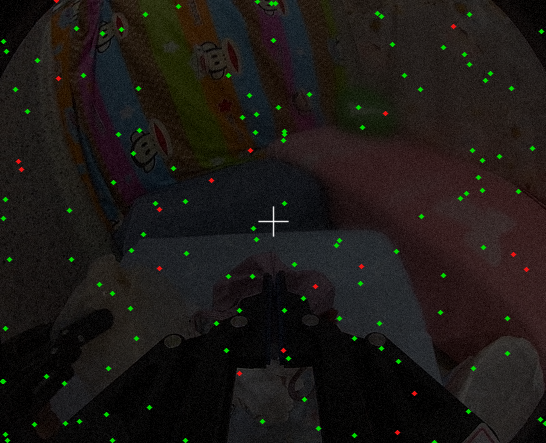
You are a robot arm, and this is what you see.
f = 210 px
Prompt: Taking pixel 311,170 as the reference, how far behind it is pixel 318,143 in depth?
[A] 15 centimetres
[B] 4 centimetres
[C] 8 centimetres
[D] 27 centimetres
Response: A

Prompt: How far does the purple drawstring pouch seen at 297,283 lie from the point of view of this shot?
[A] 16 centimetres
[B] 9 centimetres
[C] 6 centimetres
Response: A

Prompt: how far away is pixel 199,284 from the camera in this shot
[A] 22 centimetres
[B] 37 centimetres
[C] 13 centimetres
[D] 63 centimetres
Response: B

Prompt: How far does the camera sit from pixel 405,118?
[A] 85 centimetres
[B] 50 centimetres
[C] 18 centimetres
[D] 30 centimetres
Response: A

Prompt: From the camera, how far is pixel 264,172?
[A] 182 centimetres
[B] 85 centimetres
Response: B

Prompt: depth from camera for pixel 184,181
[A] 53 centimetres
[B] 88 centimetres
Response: B

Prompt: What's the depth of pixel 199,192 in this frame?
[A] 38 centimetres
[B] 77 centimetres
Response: B

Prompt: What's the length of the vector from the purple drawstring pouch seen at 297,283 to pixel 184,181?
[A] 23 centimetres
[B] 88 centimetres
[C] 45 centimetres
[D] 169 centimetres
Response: B

